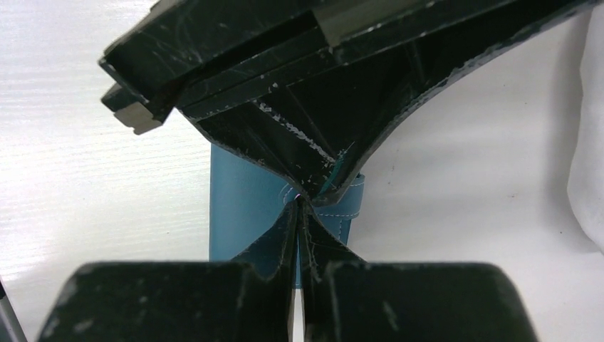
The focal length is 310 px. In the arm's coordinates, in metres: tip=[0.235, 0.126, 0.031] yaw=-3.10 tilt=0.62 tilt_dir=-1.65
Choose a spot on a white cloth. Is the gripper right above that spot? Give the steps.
White cloth: at (585, 178)
Spot straight below the gripper: (293, 188)
Offset right in the image ≈ 0.146 m
Offset up in the image ≈ 0.011 m
Image right, in the arm's axes = (cos(yaw), sin(yaw)) = (cos(-3.10), sin(-3.10)) = (-0.999, -0.042)
Image up, in the arm's axes = (-sin(yaw), cos(yaw)) = (0.042, -0.999)
Move = offset right × image right + offset up × image up = 0.146 × (-0.999, -0.042) + 0.011 × (0.042, -0.999) = (-0.145, -0.017) m
Goal = tip + move = (0.235, 0.126) + (-0.145, -0.017) = (0.090, 0.109) m
Distance to move = √((-0.145)² + (-0.017)²) = 0.146 m
Lined up (within 0.02 m)? 0.146 ≥ 0.02, so no
